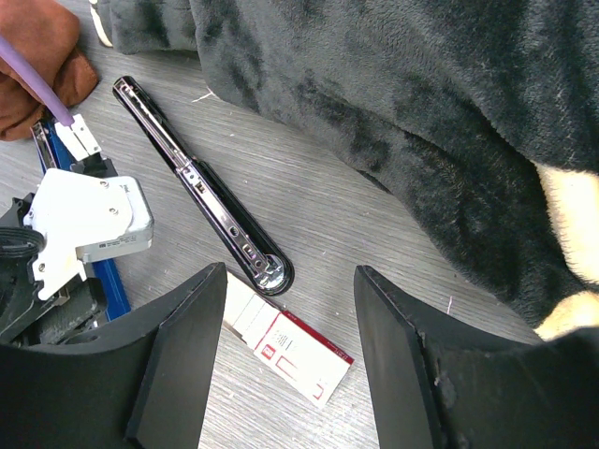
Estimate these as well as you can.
How far off is the spot at (424, 246) from whoever took this picture? Report lengths in cm. Use a full sentence. In this image, the depth of the spot at (424, 246) is roughly 29.2 centimeters.
How far off is the spot at (565, 278) from whoever took this picture? Report lengths in cm. Use a full sentence. In this image, the depth of the spot at (565, 278) is roughly 15.8 centimeters.
How far off is the spot at (373, 82) from whoever took this picture? Report lengths in cm. Use a full sentence. In this image, the depth of the spot at (373, 82) is roughly 18.0 centimeters.
How far off is the spot at (67, 327) from whoever took this picture? Report lengths in cm. Use a full sentence. In this image, the depth of the spot at (67, 327) is roughly 21.8 centimeters.
How far off is the spot at (402, 262) from whoever took this picture? Report lengths in cm. Use a full sentence. In this image, the depth of the spot at (402, 262) is roughly 29.4 centimeters.
How far off is the spot at (243, 110) from whoever took this picture? Report lengths in cm. Use a full sentence. In this image, the depth of the spot at (243, 110) is roughly 37.0 centimeters.
How far apart are the spot at (373, 82) and the spot at (402, 262) in real space, point to point? Report lengths in cm. Use a full sentence. The real-world distance between the spot at (373, 82) and the spot at (402, 262) is approximately 15.9 centimeters.
